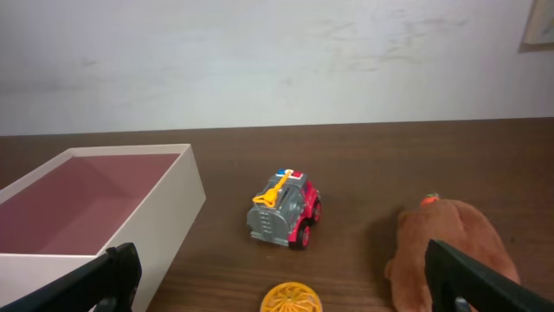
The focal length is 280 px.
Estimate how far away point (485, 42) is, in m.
0.509
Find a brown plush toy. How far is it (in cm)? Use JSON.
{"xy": [447, 220], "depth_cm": 22.6}
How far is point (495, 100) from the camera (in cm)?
54.8
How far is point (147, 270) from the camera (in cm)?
27.4
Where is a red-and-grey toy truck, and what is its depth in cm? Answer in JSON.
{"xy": [286, 211], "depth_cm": 29.2}
